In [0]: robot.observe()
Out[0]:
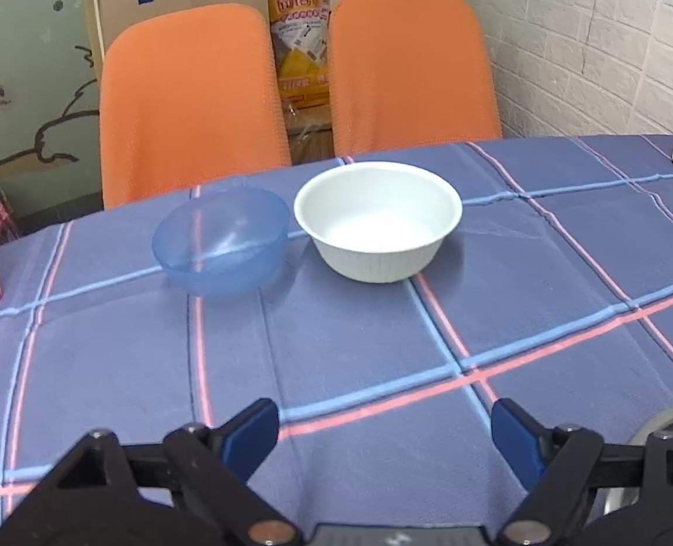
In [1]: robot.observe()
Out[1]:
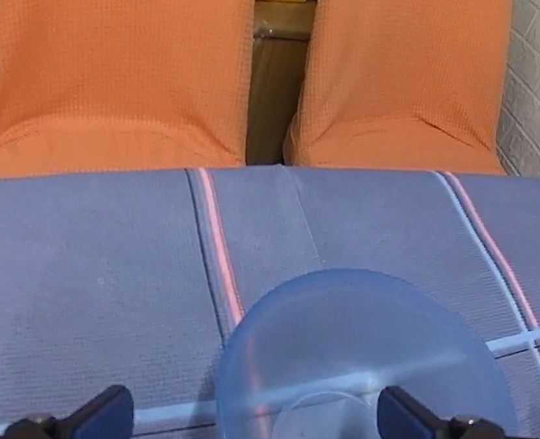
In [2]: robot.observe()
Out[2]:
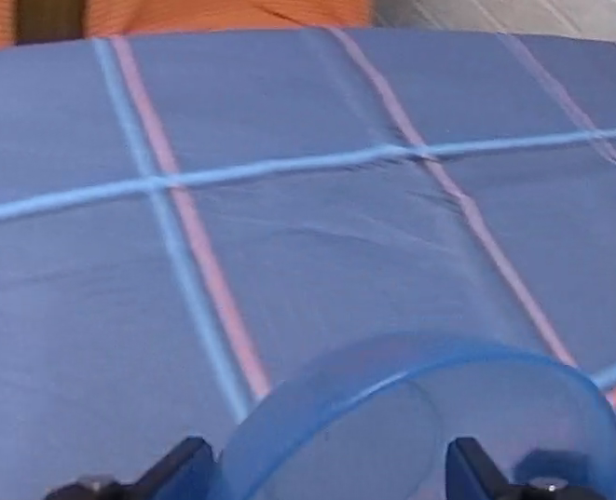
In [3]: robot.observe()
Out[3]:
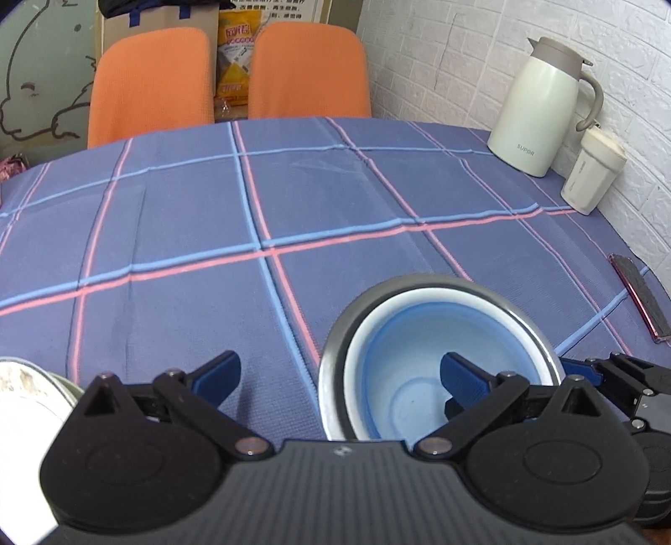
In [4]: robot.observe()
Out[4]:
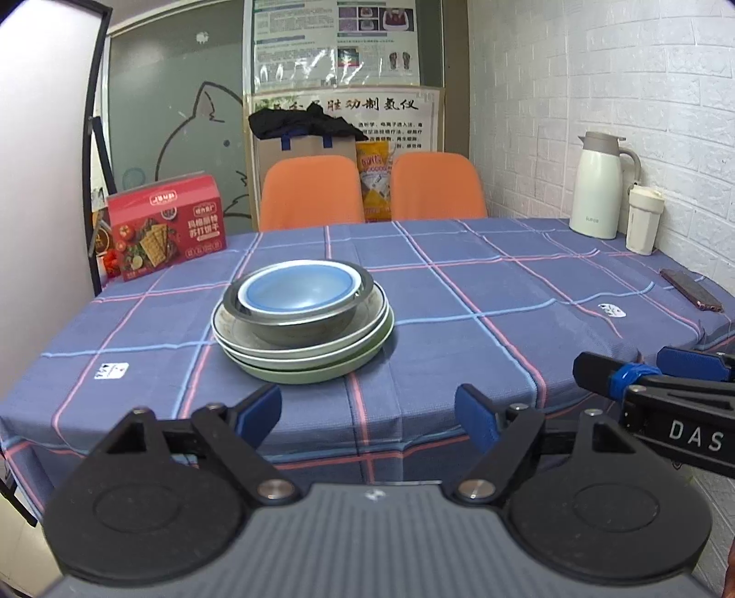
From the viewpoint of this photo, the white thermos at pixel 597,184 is 25.3 inches away.
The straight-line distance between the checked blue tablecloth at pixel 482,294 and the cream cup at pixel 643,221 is 19.3 inches.
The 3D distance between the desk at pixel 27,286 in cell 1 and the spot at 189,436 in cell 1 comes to 3.4 inches.
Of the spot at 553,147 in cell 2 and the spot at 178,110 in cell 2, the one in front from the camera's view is the spot at 178,110 in cell 2.
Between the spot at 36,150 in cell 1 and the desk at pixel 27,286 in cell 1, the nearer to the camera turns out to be the desk at pixel 27,286 in cell 1.
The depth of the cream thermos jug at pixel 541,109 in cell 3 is 15.3 inches.
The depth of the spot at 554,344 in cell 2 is 12.4 inches.
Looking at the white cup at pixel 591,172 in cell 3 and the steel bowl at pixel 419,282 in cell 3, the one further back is the white cup.
